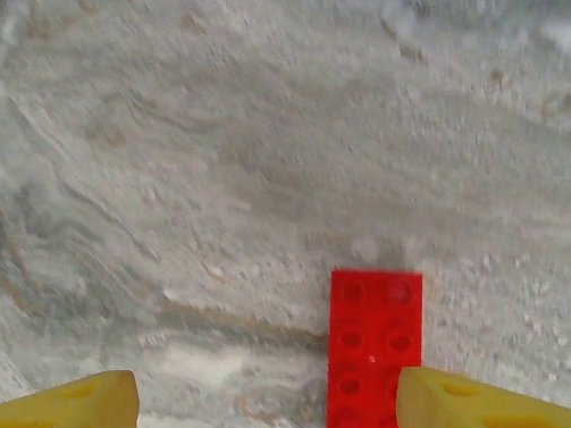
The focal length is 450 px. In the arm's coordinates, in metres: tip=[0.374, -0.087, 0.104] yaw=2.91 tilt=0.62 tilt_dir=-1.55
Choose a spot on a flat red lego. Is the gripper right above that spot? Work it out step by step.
Flat red lego: at (375, 360)
Spot straight below the gripper: (302, 347)
Gap right in the image ≈ 0.027 m
Gap up in the image ≈ -0.002 m
Image right, in the arm's axes = (cos(yaw), sin(yaw)) = (cos(2.91), sin(2.91)) = (-0.973, 0.230)
Image up, in the arm's axes = (-sin(yaw), cos(yaw)) = (-0.230, -0.973)
Move = gap right × image right + gap up × image up = 0.027 × (-0.973, 0.230) + (-0.002) × (-0.230, -0.973) = (-0.026, 0.008) m
Goal = tip + move = (0.374, -0.087) + (-0.026, 0.008) = (0.348, -0.079) m
Length of the move = √((-0.026)² + 0.008²) = 0.027 m
Lined up (within 0.02 m)? 0.027 ≥ 0.02, so no
